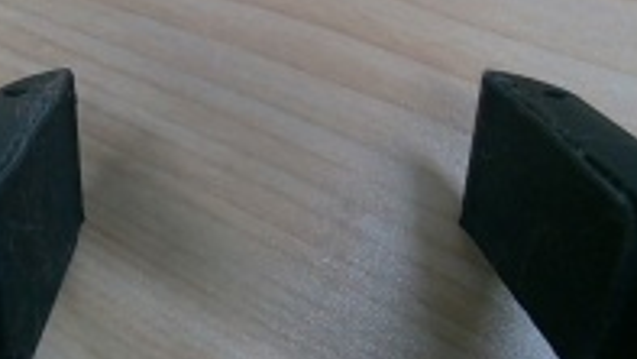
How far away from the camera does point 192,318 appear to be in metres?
0.10

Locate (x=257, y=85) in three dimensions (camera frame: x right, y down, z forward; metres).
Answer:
(-0.010, -0.016, 0.116)

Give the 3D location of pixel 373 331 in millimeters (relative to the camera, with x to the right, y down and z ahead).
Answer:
(7, 21, 103)

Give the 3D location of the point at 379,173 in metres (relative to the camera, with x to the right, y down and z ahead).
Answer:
(0.009, -0.001, 0.113)

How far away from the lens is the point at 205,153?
4.34 inches

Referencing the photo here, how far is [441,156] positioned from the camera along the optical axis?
0.378 ft

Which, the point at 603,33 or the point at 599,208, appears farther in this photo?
the point at 603,33

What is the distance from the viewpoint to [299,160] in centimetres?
11.2

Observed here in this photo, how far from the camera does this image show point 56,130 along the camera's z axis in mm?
78

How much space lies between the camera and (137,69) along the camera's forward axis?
114 millimetres

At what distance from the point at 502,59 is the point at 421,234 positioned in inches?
1.41

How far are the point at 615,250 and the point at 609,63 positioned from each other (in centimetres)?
6.7

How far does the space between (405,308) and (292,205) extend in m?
0.02

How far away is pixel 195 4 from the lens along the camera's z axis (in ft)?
0.40

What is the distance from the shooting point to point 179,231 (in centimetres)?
10.5

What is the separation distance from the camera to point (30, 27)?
0.377ft

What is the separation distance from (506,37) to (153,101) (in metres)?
0.06

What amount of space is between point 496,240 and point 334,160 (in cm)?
3.0

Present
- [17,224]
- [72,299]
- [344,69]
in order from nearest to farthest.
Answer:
1. [17,224]
2. [72,299]
3. [344,69]

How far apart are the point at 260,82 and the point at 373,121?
20 mm

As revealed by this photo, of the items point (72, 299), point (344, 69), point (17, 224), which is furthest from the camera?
point (344, 69)

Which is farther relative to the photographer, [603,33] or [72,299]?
[603,33]

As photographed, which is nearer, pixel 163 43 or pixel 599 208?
pixel 599 208
